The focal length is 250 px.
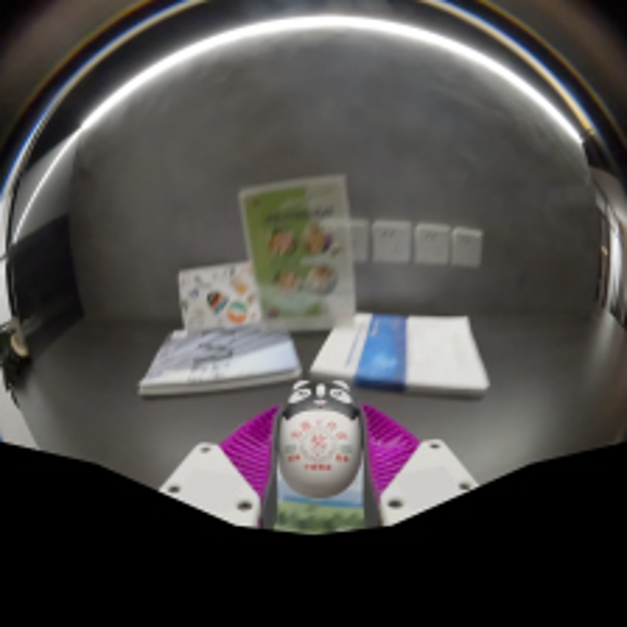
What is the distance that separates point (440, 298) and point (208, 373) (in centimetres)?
55.6

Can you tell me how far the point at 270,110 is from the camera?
0.42m

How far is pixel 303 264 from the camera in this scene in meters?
0.49

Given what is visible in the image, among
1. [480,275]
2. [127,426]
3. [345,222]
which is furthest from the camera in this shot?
[480,275]

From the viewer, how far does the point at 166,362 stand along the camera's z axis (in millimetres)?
421

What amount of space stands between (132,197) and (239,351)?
0.57 metres

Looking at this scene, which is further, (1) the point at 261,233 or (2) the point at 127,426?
(1) the point at 261,233

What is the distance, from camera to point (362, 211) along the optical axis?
505 millimetres

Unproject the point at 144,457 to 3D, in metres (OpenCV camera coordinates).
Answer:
(-0.235, 0.200, 0.226)

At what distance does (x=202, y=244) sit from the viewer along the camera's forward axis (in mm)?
558

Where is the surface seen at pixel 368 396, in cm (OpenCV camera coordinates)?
(8.3, 12.8, 35.6)

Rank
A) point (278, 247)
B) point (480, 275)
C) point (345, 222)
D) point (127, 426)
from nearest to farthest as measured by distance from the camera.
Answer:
point (127, 426), point (345, 222), point (278, 247), point (480, 275)

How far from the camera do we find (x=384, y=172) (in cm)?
46.4

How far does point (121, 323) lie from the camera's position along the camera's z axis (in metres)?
0.64

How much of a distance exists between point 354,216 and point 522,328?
1.820 feet

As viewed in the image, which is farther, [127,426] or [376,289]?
[376,289]

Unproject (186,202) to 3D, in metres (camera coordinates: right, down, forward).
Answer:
(-0.326, -0.280, 0.517)

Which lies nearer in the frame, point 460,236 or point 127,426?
point 127,426

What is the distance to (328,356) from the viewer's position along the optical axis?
417 millimetres

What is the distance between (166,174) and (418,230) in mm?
662

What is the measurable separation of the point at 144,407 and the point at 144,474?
147mm

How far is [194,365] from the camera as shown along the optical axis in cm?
41.7

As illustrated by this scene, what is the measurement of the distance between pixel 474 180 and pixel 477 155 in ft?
0.26
